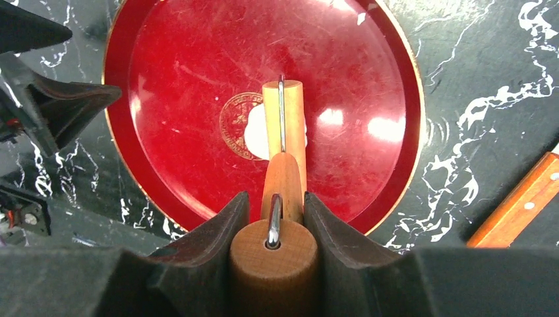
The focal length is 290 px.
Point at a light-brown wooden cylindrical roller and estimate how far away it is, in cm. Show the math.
Position in the image: (274, 274)
Edge pixels: (230, 268), (318, 267)
Span in pixels = √((318 - 230)² + (268 - 267)²) = 88 px
True span ≈ 2.7 cm
Depth = focal length · true span / span in pixels = 290 · 2.7 / 88 = 8.9 cm
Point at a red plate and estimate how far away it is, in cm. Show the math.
Position in the image: (196, 51)
Edge pixels: (107, 116), (422, 116)
Span in pixels = 422 - 107 = 315 px
True span ≈ 30.1 cm
Depth = focal length · true span / span in pixels = 290 · 30.1 / 315 = 27.7 cm
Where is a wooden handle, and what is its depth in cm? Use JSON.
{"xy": [532, 194], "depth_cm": 23.4}
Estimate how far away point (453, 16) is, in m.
0.209
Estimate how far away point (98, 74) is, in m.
0.304
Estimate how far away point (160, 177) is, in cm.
33.8
